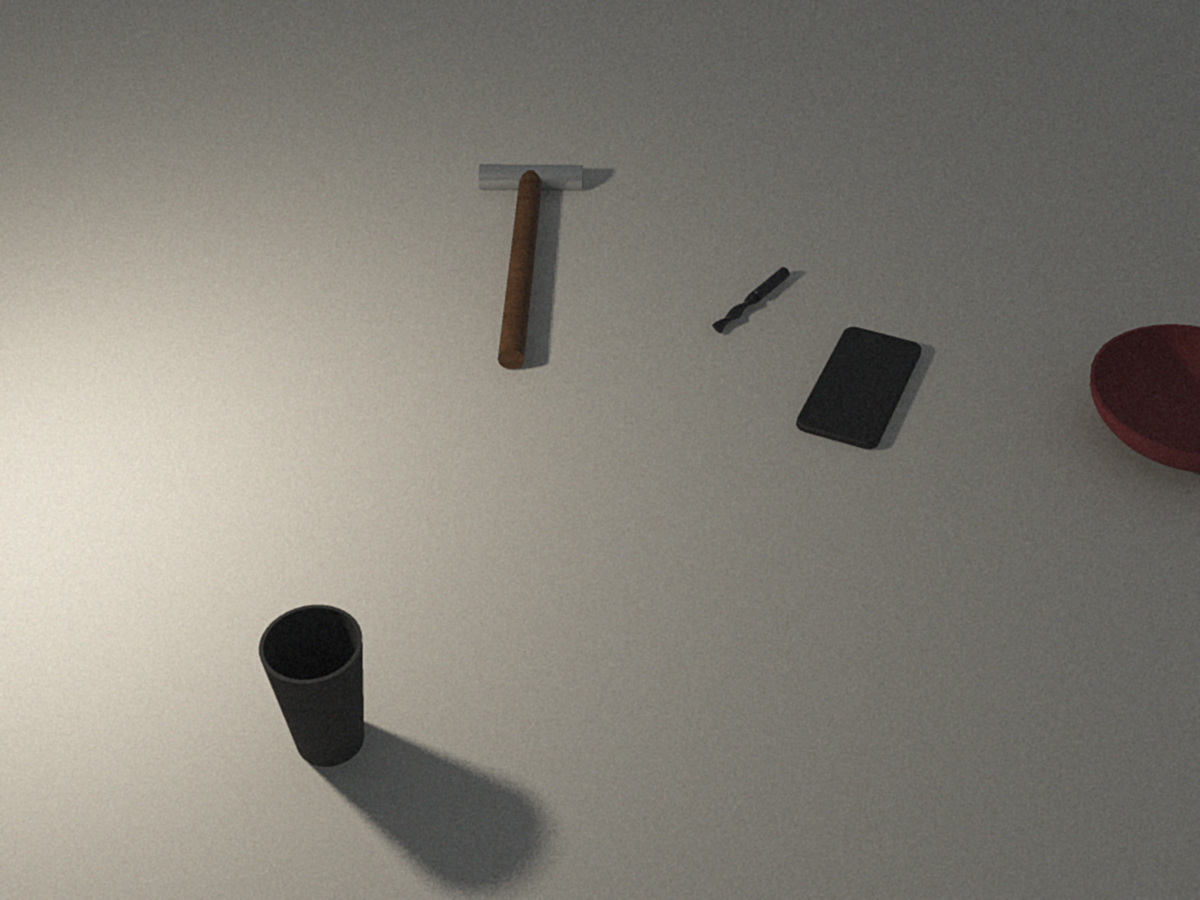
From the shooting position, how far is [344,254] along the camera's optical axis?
1.602m

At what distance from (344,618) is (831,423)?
502 mm

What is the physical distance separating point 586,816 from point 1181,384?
0.703 m

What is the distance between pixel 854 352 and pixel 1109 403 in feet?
0.760

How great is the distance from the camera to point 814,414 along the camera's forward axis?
1.400 meters

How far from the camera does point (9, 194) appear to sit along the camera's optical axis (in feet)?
5.545

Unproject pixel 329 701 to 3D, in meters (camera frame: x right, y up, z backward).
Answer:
(-0.185, -0.172, -1.075)

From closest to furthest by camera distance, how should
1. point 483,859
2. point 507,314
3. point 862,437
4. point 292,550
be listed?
point 483,859 → point 292,550 → point 862,437 → point 507,314

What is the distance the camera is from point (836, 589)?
4.122 feet

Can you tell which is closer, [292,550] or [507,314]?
[292,550]

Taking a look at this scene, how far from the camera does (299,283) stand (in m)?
1.566

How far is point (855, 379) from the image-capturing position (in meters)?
1.436

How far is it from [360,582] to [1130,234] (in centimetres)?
88.0

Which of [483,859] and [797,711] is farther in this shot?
[797,711]

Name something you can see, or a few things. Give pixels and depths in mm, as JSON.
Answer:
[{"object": "phone", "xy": [859, 388], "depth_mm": 1426}, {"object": "hammer", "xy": [523, 242], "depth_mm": 1571}]

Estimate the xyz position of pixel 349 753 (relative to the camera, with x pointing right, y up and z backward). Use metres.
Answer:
(-0.181, -0.219, -1.133)

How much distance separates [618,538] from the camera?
1301 millimetres

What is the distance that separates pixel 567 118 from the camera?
1795mm
